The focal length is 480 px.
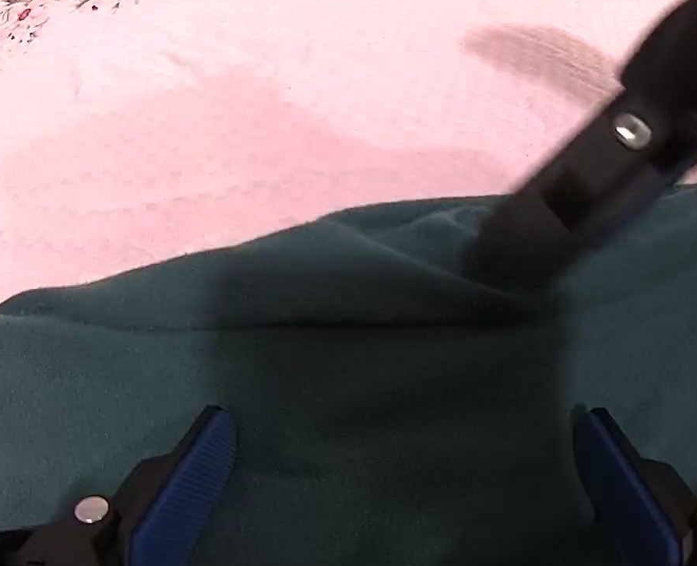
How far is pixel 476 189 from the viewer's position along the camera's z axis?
0.162 m

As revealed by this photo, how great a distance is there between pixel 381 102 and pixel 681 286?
13.6cm

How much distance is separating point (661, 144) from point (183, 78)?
0.691ft

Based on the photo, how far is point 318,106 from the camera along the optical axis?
0.190 metres

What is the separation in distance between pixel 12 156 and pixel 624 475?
26.8 cm

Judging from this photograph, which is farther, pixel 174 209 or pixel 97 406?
pixel 174 209

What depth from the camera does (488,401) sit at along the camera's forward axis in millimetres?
111

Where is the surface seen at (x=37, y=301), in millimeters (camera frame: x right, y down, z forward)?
(-100, 6, 130)

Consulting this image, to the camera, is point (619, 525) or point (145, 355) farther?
point (145, 355)

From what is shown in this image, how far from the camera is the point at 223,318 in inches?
4.94

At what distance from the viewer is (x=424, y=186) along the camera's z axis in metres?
0.163

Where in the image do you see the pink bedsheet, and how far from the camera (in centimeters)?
(247, 86), 20.1 centimeters

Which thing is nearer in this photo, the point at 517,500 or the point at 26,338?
the point at 517,500

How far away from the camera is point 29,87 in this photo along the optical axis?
0.222 meters

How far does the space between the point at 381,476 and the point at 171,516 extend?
0.158ft

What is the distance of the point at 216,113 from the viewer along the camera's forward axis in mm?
192

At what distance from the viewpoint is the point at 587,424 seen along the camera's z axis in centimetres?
9.7

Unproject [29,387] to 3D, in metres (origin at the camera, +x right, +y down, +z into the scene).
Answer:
(-0.092, 0.029, 0.113)
